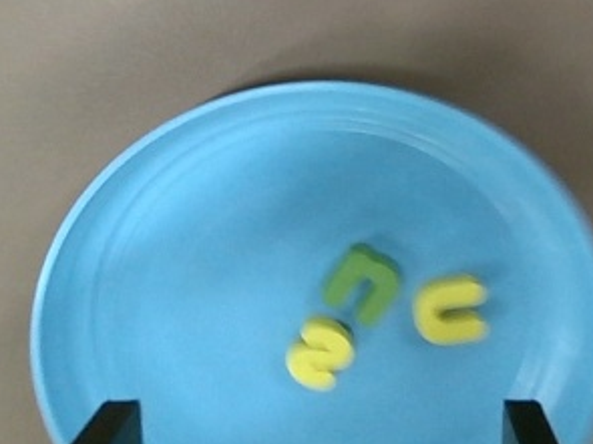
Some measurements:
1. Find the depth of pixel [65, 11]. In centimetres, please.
25.8 centimetres
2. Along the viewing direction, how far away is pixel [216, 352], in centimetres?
29.4 centimetres
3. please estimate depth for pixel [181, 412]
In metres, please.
0.303 metres
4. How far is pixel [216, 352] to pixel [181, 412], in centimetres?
2.8 centimetres
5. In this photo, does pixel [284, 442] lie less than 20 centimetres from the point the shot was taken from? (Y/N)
N
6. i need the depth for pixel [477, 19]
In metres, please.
0.253 metres
